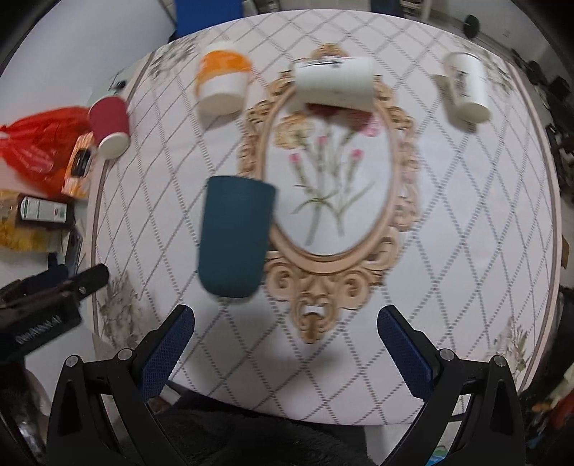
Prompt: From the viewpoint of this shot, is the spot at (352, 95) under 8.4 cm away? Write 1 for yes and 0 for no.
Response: 0

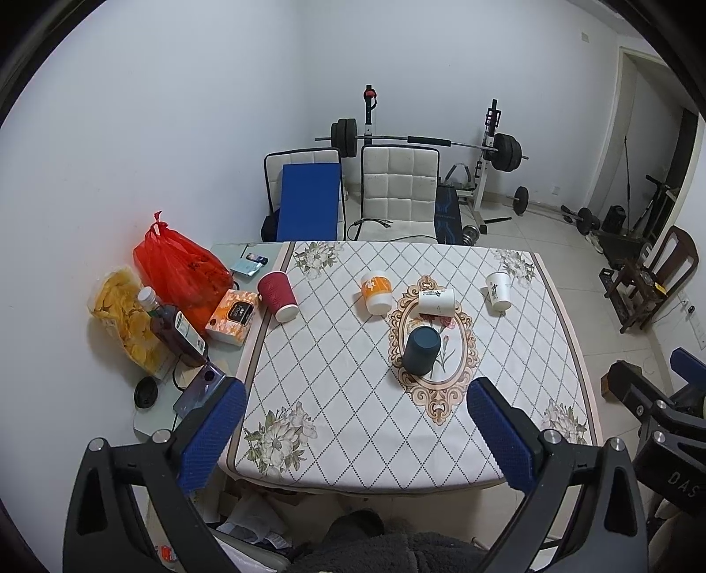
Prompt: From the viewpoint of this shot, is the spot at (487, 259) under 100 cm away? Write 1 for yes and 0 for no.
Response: 1

